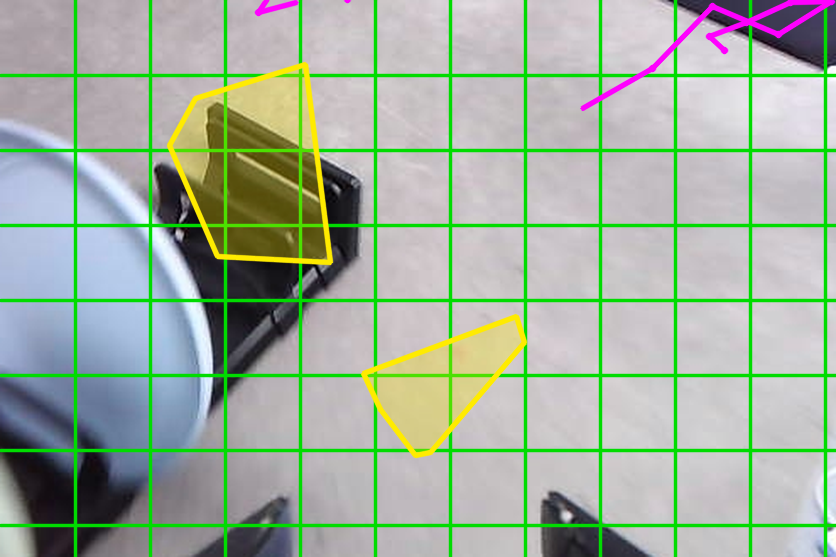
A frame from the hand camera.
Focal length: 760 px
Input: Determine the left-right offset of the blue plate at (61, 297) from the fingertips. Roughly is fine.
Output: Left 190 mm.
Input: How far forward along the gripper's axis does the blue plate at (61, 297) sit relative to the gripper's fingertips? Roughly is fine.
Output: 281 mm.
